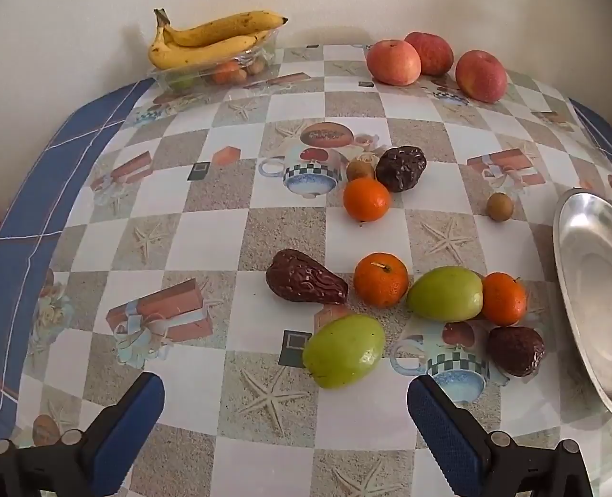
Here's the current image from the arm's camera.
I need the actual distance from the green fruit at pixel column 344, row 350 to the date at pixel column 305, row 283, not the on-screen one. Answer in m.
0.051 meters
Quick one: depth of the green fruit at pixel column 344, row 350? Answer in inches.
5.8 inches
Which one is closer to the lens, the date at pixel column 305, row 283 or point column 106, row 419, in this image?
point column 106, row 419
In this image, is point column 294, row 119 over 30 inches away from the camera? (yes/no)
no
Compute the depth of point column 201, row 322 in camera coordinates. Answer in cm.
19.7 centimeters
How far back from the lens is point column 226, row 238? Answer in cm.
23.2 centimeters
